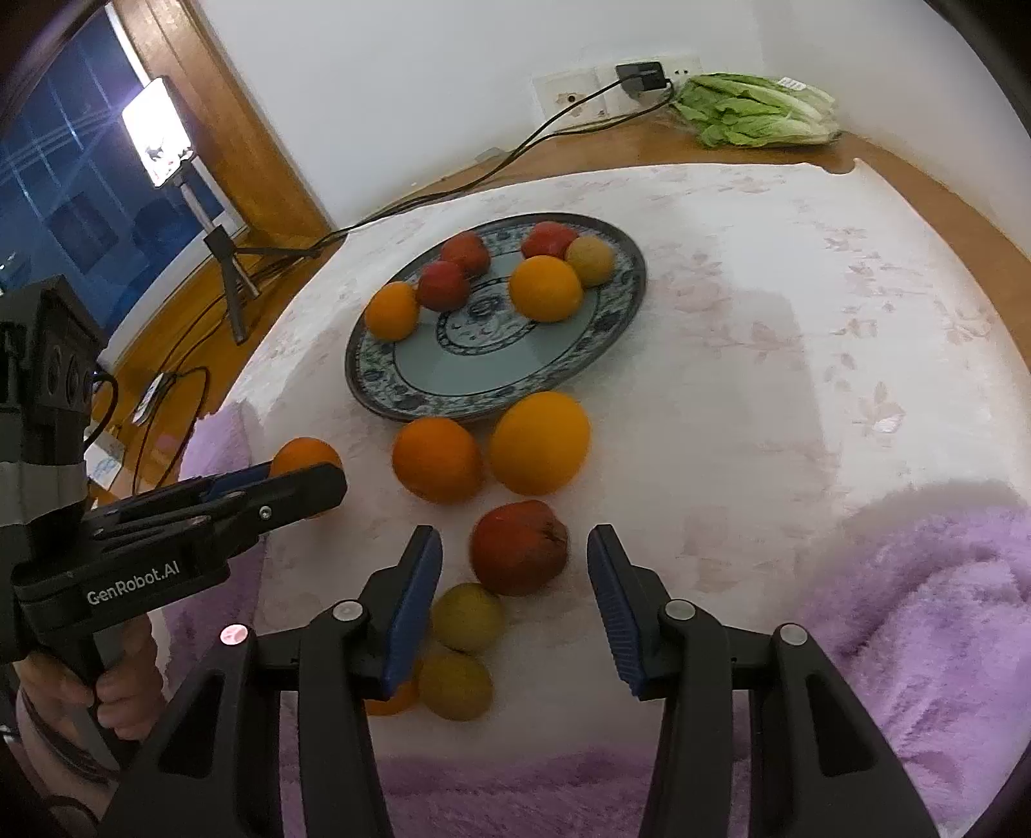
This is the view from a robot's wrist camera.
1. Would a ruler show the brown fruit at pixel x=517, y=545 as wider than 2 centimetres? Reply YES or NO.
YES
2. Can you measure the brown fruit at pixel x=517, y=545 to the red fruit at pixel x=442, y=289, in centimeters? A rough figure will do.
It's about 15 centimetres.
3. Which is more close to camera, the brown fruit at pixel x=517, y=545 or the red fruit at pixel x=442, y=289?
The brown fruit is closer.
